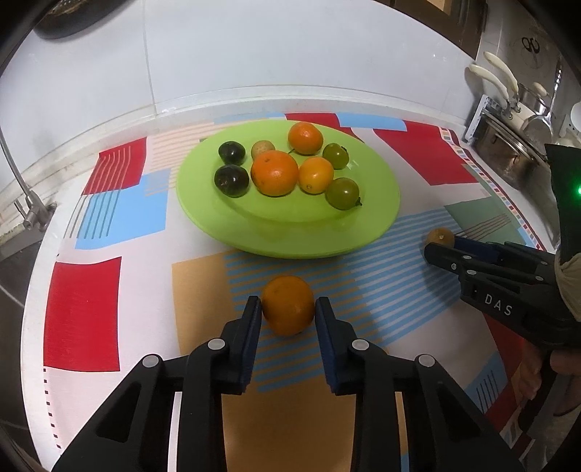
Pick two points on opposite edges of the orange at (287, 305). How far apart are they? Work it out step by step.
Actual span ≈ 3.3 cm
Endpoints: (284, 276), (291, 334)
Span in the image = √((291 − 284)² + (334 − 276)²) = 58 px
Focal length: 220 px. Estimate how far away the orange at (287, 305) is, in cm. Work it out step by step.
Distance = focal length × actual span / span in the image = 220 × 3.3 / 58 = 12.5 cm
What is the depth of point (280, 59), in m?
0.235
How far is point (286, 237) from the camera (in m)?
0.157
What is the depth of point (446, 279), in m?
0.160
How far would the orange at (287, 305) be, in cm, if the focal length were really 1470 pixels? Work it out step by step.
Distance = focal length × actual span / span in the image = 1470 × 3.3 / 58 = 83.6 cm
